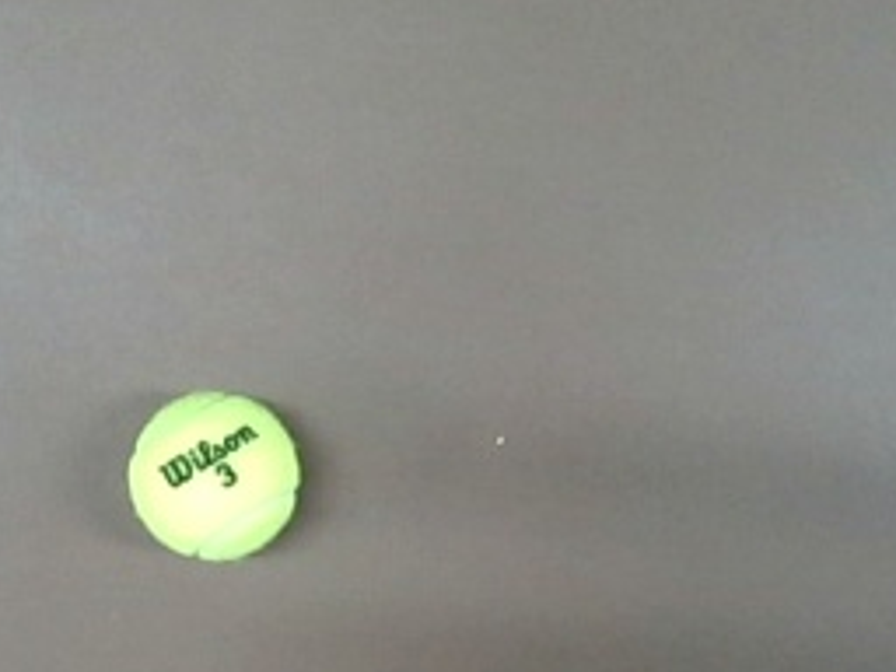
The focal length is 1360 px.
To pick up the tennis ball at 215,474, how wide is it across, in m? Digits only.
0.068
